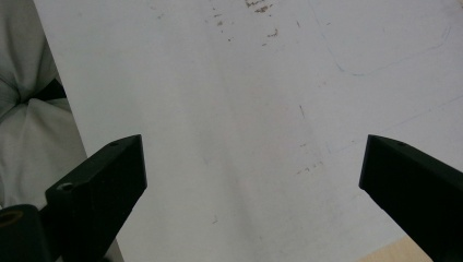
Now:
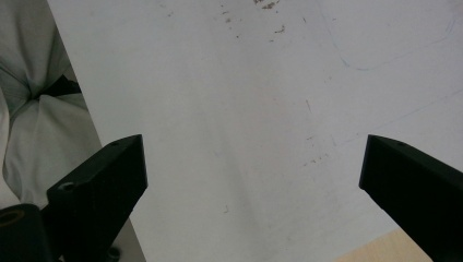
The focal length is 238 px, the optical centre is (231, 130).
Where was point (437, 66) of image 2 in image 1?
[434, 72]
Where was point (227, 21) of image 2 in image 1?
[219, 24]
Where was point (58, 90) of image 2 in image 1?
[49, 94]
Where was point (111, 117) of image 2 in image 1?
[97, 121]
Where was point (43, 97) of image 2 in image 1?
[32, 101]
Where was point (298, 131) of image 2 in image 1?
[292, 137]
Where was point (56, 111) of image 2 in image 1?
[44, 116]
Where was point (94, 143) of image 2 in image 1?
[83, 149]
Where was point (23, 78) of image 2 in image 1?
[12, 81]
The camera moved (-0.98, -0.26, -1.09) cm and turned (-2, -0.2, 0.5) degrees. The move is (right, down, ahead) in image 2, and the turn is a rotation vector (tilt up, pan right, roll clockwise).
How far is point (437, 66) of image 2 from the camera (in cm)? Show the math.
In image 1: (434, 72)
Lens distortion: small
Corrected for the turn = (434, 72) rotated by (2, 0.2, -0.5) degrees = (437, 61)
Disparity in y = 61 − 66 = -5 px, too small to triangulate
Depth by eye ≈ 30.5 cm
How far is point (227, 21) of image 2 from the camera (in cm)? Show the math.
In image 1: (219, 24)
Lens distortion: small
Corrected for the turn = (219, 24) rotated by (2, 0.2, -0.5) degrees = (219, 14)
Disparity in x = 219 − 227 = -8 px, too small to triangulate
Depth by eye ≈ 28.2 cm
